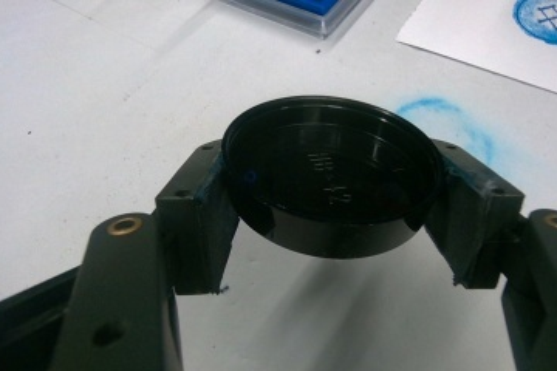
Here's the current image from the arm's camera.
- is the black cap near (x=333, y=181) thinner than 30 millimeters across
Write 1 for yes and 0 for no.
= 0
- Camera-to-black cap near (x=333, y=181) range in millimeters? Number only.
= 85
